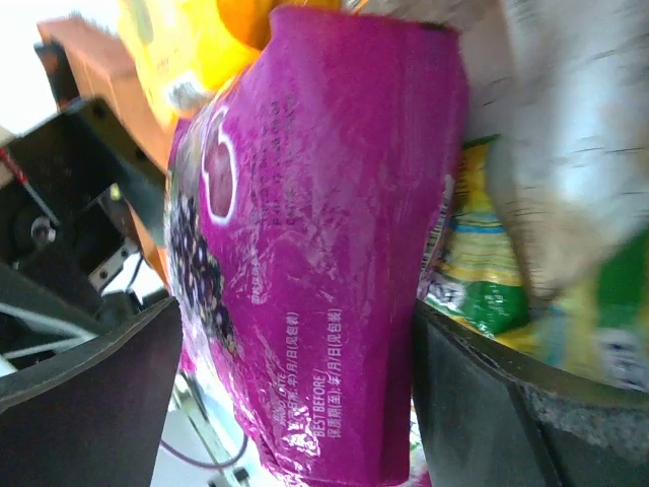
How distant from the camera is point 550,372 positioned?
0.082 meters

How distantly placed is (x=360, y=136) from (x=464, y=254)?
0.272ft

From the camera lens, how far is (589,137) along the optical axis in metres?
0.131

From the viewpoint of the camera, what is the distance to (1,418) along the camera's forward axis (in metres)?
0.054

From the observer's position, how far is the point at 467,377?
0.092m

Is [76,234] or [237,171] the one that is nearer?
[237,171]

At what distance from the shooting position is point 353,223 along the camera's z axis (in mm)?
112

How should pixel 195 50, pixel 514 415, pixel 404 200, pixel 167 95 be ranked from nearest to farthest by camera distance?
pixel 514 415
pixel 404 200
pixel 195 50
pixel 167 95

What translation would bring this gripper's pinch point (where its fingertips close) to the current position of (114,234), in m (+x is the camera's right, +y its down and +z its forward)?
(-0.122, -0.026, 0.121)

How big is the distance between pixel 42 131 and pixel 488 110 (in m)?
0.218

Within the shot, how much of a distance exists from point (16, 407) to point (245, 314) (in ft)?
0.216

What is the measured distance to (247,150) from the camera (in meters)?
0.123

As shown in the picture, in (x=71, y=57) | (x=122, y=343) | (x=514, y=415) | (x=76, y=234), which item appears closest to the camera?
(x=514, y=415)

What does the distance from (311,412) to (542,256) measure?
0.099 m

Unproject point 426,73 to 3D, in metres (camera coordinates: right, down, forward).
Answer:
(0.027, -0.045, 0.118)

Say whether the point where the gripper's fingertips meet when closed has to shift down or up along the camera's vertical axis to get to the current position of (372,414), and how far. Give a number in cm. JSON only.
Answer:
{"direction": "down", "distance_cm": 2.3}

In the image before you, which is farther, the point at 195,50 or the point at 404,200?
the point at 195,50

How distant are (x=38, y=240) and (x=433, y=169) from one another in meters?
0.211

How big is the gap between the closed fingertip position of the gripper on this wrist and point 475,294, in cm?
7.3

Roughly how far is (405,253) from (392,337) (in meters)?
0.022

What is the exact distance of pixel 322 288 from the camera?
11.2cm

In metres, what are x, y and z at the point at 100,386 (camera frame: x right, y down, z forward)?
(-0.044, 0.028, 0.083)

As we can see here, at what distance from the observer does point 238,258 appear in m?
0.122

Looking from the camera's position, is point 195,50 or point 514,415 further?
point 195,50

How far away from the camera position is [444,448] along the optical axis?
10.6 centimetres

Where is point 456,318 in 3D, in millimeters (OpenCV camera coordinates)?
(52, 30, 178)

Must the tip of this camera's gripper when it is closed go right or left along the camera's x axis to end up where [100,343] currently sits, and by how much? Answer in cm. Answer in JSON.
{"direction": "left", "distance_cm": 3.9}
